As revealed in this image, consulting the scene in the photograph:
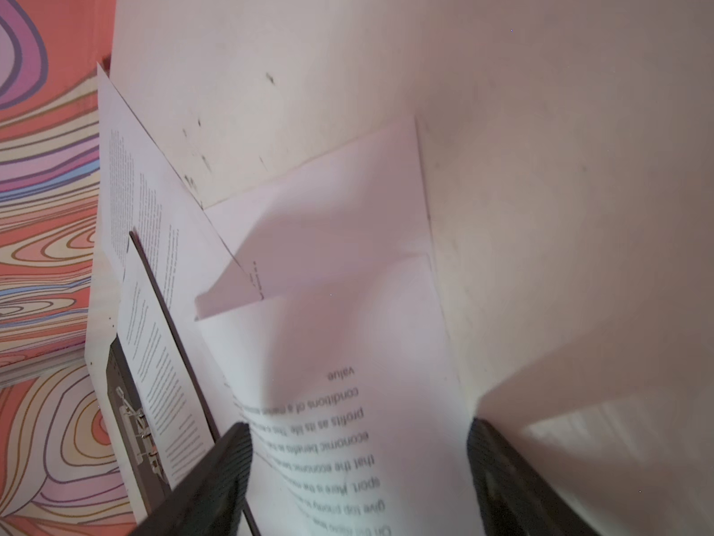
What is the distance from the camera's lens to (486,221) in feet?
0.271

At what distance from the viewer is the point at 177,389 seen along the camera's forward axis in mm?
287

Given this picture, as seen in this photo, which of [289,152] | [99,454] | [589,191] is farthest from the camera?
[99,454]

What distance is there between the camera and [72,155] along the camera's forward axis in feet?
1.151

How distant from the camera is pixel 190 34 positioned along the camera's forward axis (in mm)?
165

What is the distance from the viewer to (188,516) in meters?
0.061

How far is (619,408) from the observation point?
0.232ft

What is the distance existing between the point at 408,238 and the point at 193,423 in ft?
0.921

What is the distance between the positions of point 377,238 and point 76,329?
906 millimetres

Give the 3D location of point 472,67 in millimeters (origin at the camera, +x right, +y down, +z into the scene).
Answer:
(30, -49, 78)

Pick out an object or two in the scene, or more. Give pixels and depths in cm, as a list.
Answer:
- folder [130, 418]: 39.4 cm

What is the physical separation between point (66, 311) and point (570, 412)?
2.789ft

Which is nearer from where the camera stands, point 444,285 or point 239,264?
point 444,285

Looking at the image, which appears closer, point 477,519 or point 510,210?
point 510,210

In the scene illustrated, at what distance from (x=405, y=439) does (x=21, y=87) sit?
423 mm

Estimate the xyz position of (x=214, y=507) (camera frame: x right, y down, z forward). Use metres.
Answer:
(-0.034, 0.054, 0.072)

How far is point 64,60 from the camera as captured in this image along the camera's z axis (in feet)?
0.890

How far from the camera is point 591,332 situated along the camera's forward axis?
0.235 ft
